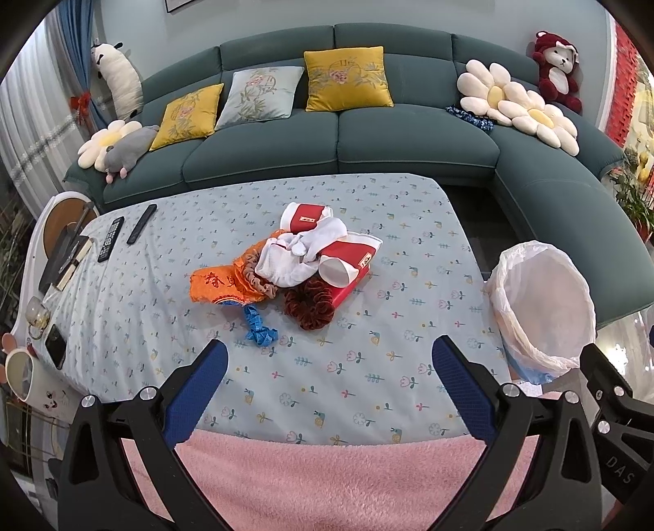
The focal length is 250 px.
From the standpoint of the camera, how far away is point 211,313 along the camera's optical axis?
38.2 cm

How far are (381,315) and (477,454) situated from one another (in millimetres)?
237

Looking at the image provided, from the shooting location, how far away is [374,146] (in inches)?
34.42

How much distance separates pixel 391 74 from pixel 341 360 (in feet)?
4.668

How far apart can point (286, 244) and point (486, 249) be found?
959mm

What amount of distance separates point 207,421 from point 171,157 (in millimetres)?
1224

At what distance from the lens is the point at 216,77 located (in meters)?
1.140

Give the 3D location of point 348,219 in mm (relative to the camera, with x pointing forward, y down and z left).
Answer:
(495, -91, -41)

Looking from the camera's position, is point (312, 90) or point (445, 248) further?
point (312, 90)

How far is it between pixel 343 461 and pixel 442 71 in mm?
1692

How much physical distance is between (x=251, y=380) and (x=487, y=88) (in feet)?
5.556

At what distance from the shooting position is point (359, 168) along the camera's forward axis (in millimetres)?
926

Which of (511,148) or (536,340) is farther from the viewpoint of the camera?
(511,148)

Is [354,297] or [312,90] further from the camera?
[312,90]

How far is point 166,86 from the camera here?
114.4 cm

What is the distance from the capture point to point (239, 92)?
103.3cm

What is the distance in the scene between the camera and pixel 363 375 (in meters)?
0.303

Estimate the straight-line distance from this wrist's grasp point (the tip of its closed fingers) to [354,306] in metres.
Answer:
0.245

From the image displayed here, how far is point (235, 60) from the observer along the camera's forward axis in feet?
3.566

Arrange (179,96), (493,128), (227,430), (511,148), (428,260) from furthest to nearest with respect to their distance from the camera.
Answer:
(179,96) > (493,128) > (511,148) > (428,260) > (227,430)

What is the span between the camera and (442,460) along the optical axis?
0.611ft

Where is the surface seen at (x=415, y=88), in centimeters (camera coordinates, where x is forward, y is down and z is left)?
(107.9, -97.6, -48.5)

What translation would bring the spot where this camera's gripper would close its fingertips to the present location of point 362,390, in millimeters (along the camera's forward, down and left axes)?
(160, 125, -44)

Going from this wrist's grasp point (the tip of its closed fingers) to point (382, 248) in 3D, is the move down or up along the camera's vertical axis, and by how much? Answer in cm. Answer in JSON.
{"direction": "up", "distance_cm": 6.4}

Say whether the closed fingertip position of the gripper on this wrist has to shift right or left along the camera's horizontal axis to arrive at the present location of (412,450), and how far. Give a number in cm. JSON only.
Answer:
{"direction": "right", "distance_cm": 9.2}

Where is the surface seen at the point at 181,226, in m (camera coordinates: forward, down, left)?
(0.543, -0.095, 0.362)

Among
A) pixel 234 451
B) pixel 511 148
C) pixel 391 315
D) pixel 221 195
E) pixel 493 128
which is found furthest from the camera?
pixel 493 128
